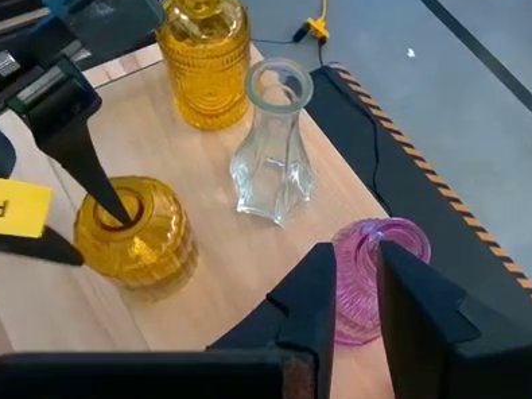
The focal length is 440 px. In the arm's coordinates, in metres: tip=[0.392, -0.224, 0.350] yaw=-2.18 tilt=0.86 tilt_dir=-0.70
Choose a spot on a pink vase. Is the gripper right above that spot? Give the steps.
Pink vase: at (364, 278)
Where the gripper would land: (295, 360)
Error right in the image ≈ 0.026 m
Error up in the image ≈ 0.027 m
Image right, in the arm's axes = (cos(yaw), sin(yaw)) = (cos(-2.18), sin(-2.18)) = (-0.572, -0.820)
Image up, in the arm's axes = (-sin(yaw), cos(yaw)) = (0.820, -0.572)
Move = error right × image right + error up × image up = 0.026 × (-0.572, -0.820) + 0.027 × (0.820, -0.572) = (0.007, -0.037) m
Target = tip + move = (0.392, -0.224) + (0.007, -0.037) = (0.399, -0.261) m
Distance to move = √(0.007² + (-0.037)²) = 0.038 m
Lined up (within 0.02 m)? 0.038 ≥ 0.02, so no
